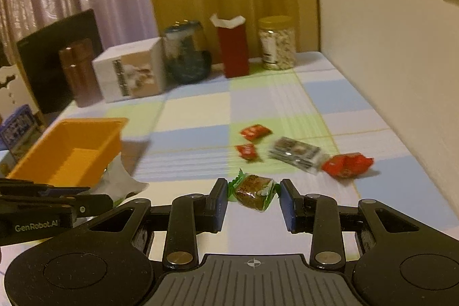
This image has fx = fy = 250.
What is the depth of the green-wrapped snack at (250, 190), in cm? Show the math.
Physical size ≈ 1.8 cm
Endpoints: (246, 206), (256, 175)
Apparent size = sqrt((256 - 246)^2 + (206 - 175)^2) = 33 px
Distance = focal length * physical size / apparent size = 250 * 1.8 / 33 = 13.6 cm
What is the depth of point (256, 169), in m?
0.378
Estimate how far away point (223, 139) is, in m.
0.452
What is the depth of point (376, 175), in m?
0.330
